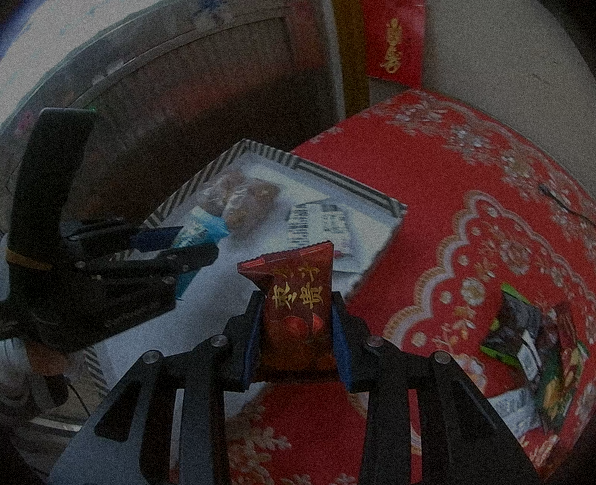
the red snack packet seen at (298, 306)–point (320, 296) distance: 1.1 centimetres
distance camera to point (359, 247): 19.6 centimetres
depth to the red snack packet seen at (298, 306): 10.1 centimetres
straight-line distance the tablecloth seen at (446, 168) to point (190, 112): 42.4 centimetres
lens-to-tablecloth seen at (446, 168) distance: 23.9 centimetres
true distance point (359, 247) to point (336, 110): 54.6 centimetres
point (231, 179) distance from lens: 22.6 centimetres
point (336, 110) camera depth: 57.6 centimetres
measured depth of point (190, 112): 33.7 centimetres
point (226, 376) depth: 6.4 centimetres
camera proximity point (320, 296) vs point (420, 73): point (320, 296)
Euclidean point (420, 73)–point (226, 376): 61.1 centimetres
